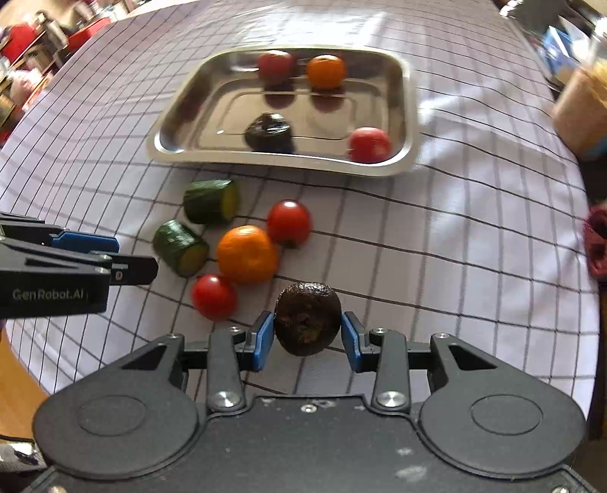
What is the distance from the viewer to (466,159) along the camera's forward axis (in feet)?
0.761

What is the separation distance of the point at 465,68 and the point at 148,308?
47.1 centimetres

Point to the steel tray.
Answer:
(170,148)

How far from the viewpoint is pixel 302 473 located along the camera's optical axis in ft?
0.123

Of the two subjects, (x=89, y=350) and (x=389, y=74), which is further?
(x=389, y=74)

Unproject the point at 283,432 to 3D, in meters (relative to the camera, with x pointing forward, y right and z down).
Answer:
(0.048, -0.005, 0.036)

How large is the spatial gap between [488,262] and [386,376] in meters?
0.184

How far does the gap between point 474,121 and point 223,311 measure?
30.4cm

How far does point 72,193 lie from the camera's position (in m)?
0.271

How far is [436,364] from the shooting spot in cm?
7.7

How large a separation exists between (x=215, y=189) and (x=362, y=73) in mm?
213

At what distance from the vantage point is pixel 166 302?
8.28 inches

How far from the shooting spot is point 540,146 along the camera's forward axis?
0.232 metres

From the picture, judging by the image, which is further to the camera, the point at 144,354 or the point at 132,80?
the point at 132,80

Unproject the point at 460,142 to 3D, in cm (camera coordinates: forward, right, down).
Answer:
(23.7, 14.9, -10.8)

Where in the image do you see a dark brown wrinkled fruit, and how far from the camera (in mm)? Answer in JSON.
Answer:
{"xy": [307, 322], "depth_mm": 139}

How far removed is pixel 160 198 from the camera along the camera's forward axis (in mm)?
247

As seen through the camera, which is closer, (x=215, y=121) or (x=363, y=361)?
(x=363, y=361)

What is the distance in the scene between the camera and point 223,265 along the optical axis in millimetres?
188
